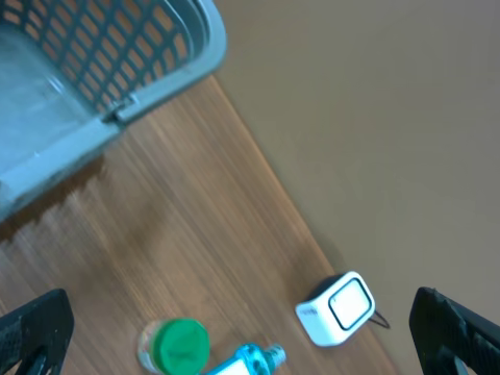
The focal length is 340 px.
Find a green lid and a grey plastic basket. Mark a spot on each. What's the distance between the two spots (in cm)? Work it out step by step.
Green lid: pixel (181, 343), depth ~ 40.4 cm
Grey plastic basket: pixel (38, 72), depth ~ 46.6 cm
Offset across the image ~ 40.7 cm
Depth offset = 46.6 - 40.4 = 6.2 cm
Distance = sqrt(offset across the image**2 + depth offset**2) = sqrt(40.7**2 + 6.2**2) = 41.2 cm
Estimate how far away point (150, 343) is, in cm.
41.0
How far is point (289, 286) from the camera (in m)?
0.640
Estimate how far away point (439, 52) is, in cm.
46.1
